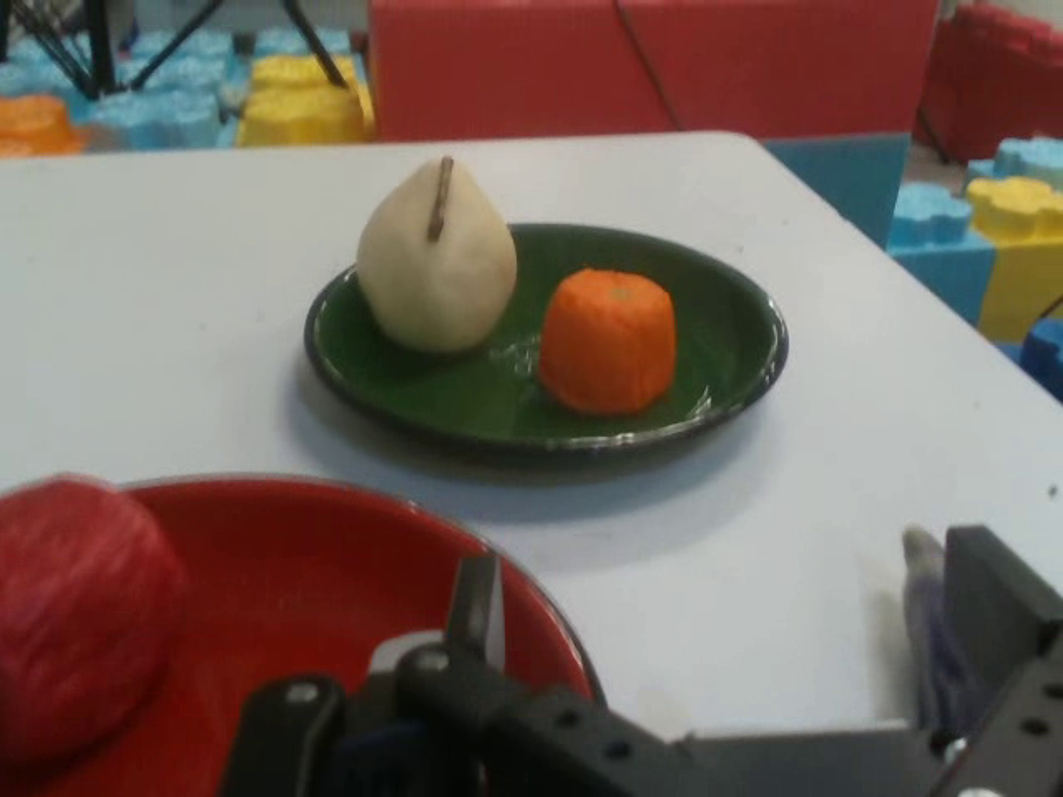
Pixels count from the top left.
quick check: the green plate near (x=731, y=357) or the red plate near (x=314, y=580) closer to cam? Looks like the red plate.
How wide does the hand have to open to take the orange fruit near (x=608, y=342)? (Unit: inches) 2.4 inches
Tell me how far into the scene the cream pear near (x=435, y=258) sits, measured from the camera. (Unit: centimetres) 45.7 centimetres from the camera.
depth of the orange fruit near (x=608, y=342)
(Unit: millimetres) Its depth is about 439 millimetres.
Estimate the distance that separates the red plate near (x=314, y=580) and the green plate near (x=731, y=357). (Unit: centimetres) Roughly 23.4 centimetres.
